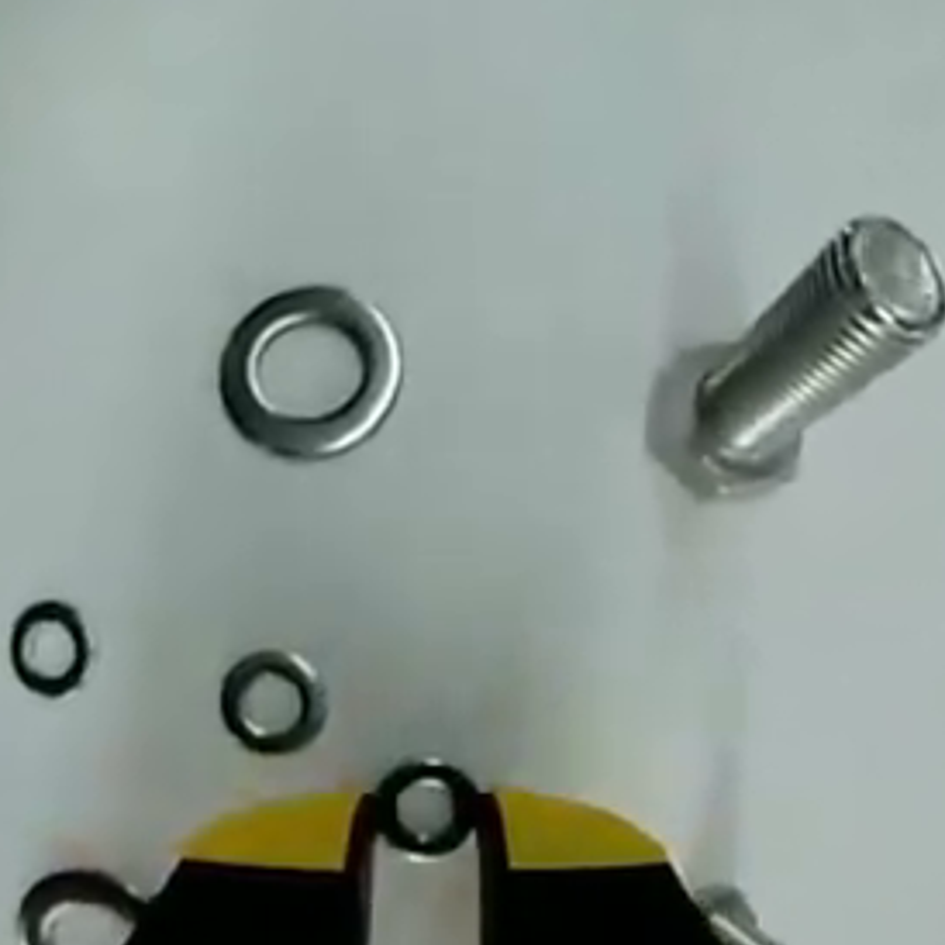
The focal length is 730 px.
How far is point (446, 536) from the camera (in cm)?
13.2
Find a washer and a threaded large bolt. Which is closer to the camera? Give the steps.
Washer: pixel (287, 436), depth ≈ 13.7 cm
Threaded large bolt: pixel (857, 315), depth ≈ 7.7 cm
Comparison: 7.7 < 13.7
Closer: threaded large bolt
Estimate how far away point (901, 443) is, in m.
0.134
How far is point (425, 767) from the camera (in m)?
0.121
